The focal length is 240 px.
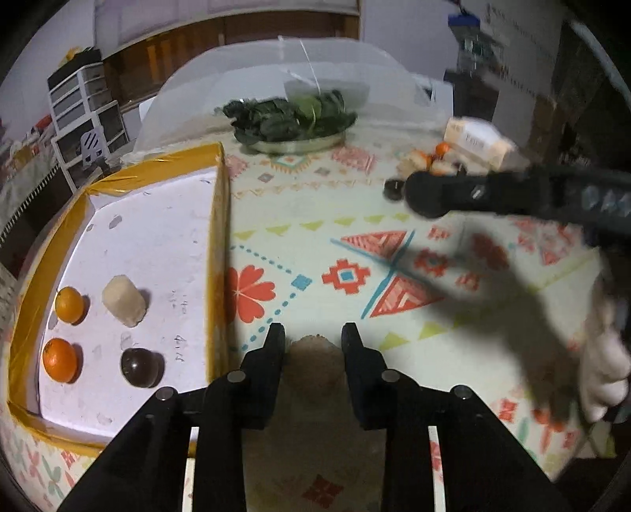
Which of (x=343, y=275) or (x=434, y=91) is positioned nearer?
(x=343, y=275)

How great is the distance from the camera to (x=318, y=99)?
31.3 centimetres

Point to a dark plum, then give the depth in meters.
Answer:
(141, 367), 0.108 meters

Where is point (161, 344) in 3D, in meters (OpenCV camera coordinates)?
(-0.104, 0.053, 0.137)

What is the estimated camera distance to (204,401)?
0.204ft

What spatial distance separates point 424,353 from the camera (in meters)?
0.142

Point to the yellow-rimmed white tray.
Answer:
[219,252]

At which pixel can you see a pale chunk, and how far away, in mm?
(124, 301), 128 mm

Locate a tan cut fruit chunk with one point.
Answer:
(314, 364)

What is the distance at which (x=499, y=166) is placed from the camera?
330mm

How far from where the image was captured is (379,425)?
65 millimetres

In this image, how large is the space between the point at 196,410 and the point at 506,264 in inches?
10.90

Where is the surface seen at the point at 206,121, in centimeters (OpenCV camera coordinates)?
(-21.6, -29.1, 38.7)

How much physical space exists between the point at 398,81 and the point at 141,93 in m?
1.508

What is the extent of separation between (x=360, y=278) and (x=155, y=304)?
16.0 centimetres

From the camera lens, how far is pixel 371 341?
0.488 feet

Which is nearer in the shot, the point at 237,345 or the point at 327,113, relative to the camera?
the point at 237,345

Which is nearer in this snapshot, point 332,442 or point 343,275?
point 332,442

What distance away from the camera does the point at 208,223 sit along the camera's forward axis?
0.216 metres

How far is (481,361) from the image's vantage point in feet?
0.440

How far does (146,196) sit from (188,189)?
6.8 centimetres
